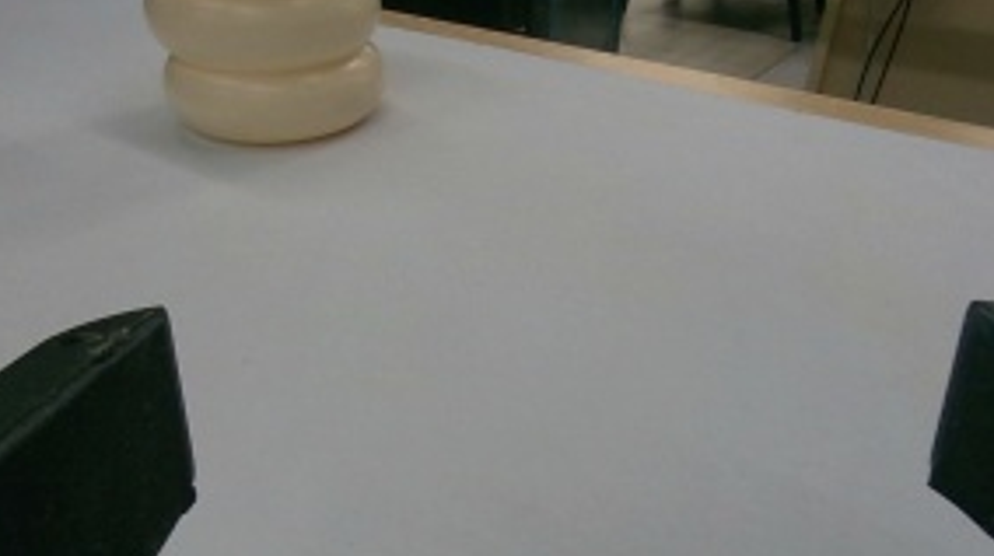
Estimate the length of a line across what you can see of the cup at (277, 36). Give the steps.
Real span ≈ 9.3 cm
Edges: (155, 36), (372, 36)
Span in the image = 372 - 155 = 217 px
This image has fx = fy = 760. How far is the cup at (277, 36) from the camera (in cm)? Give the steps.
Depth = focal length * real span / span in the image = 760 * 9.3 / 217 = 32.6 cm
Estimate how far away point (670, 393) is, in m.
0.213
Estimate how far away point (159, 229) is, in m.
0.283
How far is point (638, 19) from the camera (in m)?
3.350
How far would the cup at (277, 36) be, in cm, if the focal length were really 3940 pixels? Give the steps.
Depth = focal length * real span / span in the image = 3940 * 9.3 / 217 = 168.9 cm
